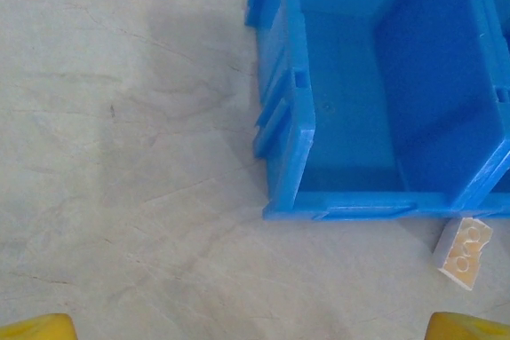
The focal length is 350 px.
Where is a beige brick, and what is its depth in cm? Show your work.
Location: (464, 252)
Endpoints: (438, 242), (479, 257)
Span in the image = √((479 - 438)² + (257 - 242)²) = 44 px
Actual span ≈ 3.6 cm
Depth = focal length · actual span / span in the image = 350 · 3.6 / 44 = 28.6 cm
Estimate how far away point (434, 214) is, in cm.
27.7
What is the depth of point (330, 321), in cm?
28.3
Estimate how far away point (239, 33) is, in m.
0.334
